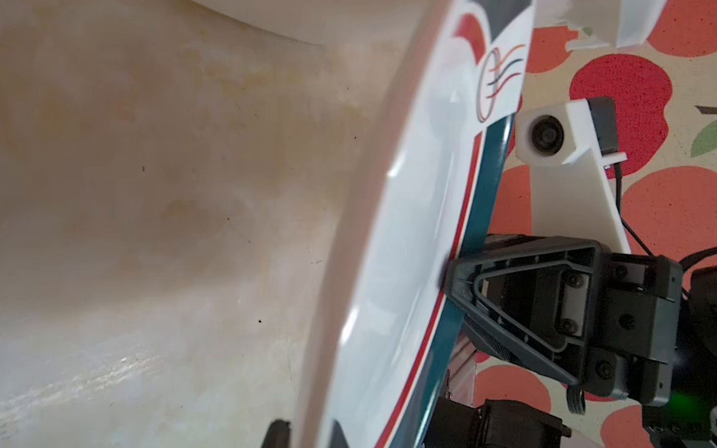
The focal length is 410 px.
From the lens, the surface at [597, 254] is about 0.22 metres away.
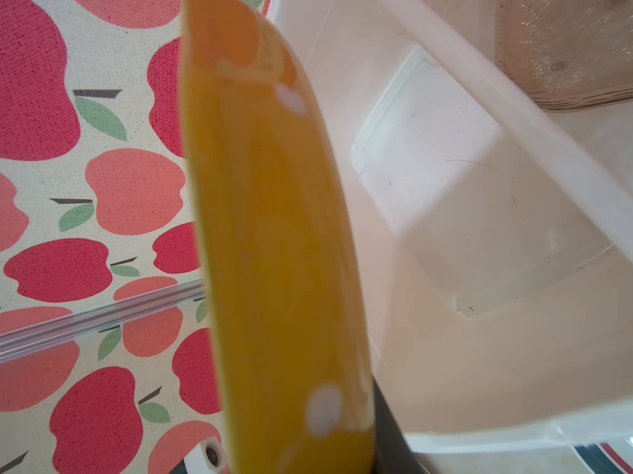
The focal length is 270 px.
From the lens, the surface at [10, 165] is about 0.34 metres away.
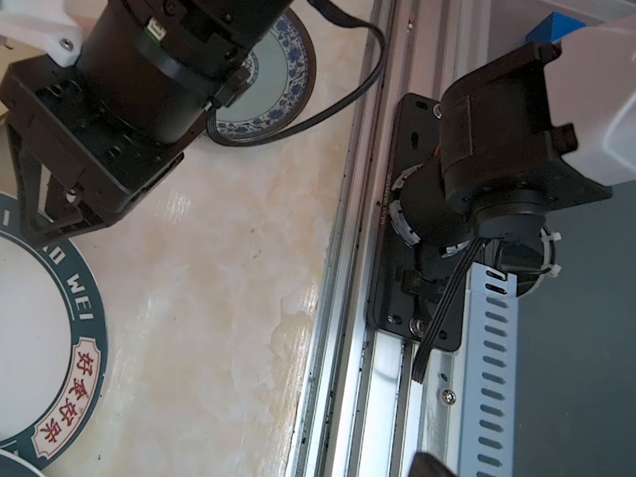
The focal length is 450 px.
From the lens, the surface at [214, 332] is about 0.32 metres away.
